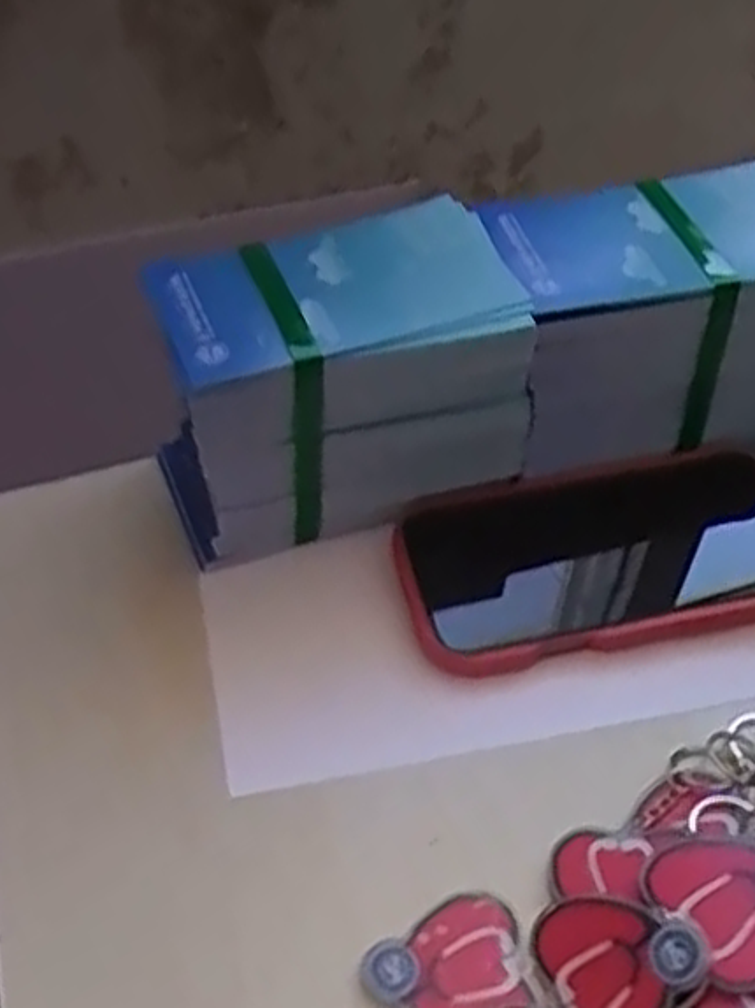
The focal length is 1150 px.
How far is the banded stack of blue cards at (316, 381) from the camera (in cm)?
48.0
